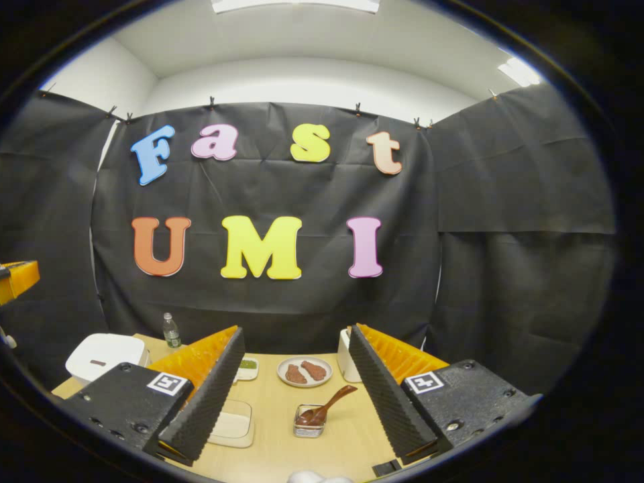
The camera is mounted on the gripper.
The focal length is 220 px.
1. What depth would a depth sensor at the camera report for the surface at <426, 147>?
117.8 centimetres
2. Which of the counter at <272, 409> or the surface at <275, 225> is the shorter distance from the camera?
the counter at <272, 409>
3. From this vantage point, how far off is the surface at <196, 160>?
84.9 centimetres
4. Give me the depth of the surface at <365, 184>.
106.6 centimetres
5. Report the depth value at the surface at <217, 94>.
91.7 centimetres
